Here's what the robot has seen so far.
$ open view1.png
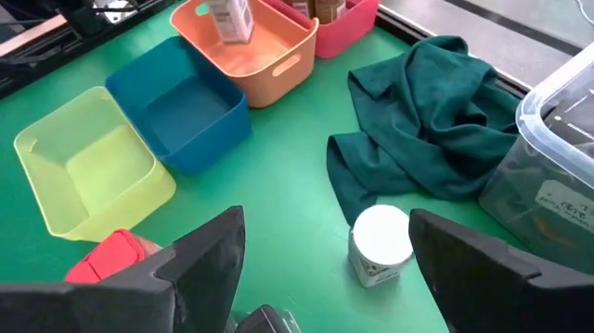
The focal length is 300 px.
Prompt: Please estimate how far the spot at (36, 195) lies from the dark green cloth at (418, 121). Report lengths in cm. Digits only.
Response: 43.2

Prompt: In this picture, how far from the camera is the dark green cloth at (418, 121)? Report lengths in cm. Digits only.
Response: 33.9

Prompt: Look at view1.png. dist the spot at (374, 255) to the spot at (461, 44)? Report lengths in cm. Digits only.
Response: 30.2

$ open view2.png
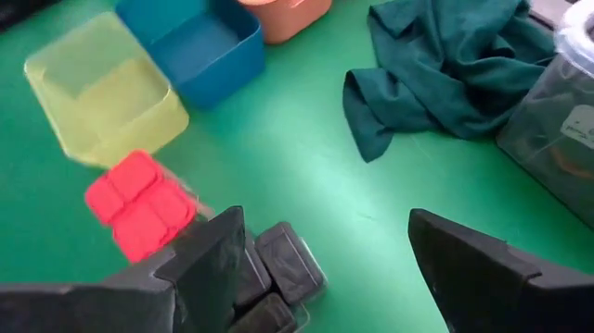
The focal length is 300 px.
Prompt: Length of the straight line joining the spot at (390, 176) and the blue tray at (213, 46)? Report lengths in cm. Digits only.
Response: 31.3

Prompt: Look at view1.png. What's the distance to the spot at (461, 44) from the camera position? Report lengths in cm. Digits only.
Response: 36.8

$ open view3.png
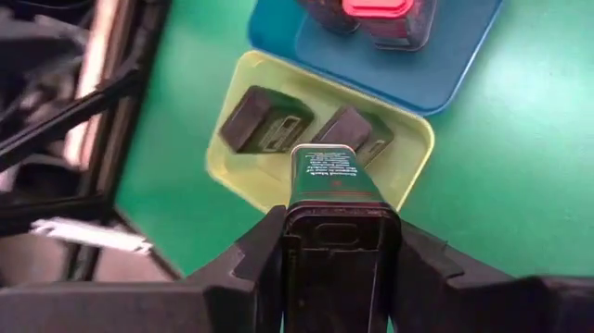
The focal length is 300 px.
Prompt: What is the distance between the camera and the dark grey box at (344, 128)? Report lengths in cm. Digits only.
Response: 21.6

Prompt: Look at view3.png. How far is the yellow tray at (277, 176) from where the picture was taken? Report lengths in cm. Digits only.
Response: 34.3

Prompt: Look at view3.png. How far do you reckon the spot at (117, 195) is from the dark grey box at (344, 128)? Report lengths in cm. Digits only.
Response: 48.7

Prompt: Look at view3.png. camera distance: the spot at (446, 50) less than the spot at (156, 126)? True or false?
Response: true

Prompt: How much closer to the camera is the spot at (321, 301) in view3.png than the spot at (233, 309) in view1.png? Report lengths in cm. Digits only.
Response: 22.7

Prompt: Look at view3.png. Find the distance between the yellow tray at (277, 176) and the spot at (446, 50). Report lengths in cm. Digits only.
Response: 20.5

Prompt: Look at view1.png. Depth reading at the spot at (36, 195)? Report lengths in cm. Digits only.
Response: 32.9

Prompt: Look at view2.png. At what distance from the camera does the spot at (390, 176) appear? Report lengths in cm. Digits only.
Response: 32.6

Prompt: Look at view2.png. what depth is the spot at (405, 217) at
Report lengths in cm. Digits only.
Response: 30.7

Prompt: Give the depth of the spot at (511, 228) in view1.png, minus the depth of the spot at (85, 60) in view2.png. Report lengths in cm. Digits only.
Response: -10.7

